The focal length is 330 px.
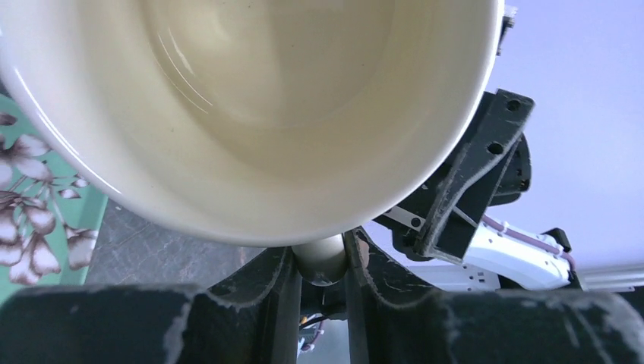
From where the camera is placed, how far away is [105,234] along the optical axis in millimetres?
323

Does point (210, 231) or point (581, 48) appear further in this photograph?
point (581, 48)

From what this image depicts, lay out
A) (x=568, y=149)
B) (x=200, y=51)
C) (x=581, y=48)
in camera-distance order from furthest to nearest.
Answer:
(x=568, y=149), (x=581, y=48), (x=200, y=51)

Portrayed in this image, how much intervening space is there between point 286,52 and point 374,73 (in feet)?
0.101

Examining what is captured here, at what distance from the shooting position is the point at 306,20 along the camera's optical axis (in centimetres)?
10.9

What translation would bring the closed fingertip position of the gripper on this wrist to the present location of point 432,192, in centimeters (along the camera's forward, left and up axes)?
(7.0, -7.2, 1.2)

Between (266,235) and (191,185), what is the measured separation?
0.085ft

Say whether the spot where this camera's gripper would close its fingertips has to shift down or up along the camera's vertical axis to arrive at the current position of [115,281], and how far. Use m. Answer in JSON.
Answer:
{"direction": "down", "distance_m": 0.079}

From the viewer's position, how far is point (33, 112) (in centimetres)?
6.7

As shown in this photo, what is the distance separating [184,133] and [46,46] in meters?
0.036

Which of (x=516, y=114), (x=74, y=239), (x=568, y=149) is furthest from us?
(x=568, y=149)

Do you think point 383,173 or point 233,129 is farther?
point 233,129

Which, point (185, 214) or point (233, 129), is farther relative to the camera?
point (233, 129)

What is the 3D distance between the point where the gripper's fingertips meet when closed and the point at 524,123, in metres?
0.125

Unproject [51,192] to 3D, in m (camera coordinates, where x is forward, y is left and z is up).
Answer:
(0.286, 0.243, -0.008)

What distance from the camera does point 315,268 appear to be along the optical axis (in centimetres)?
8.8

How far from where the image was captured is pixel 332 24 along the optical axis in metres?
0.108

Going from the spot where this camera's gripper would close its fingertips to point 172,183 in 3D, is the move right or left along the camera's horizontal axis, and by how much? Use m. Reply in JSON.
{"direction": "left", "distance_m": 0.038}

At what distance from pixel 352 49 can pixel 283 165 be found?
0.046 m

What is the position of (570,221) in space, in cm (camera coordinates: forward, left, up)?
(72.7, -54.5, -8.5)

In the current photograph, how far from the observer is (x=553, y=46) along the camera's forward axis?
0.598 meters

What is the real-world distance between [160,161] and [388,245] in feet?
2.611

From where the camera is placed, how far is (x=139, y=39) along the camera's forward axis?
0.097 metres

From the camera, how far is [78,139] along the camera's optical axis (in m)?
0.072

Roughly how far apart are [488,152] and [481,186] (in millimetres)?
24

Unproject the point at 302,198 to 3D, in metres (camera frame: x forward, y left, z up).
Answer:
(0.093, 0.007, -0.004)

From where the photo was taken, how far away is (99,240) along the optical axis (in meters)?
0.318
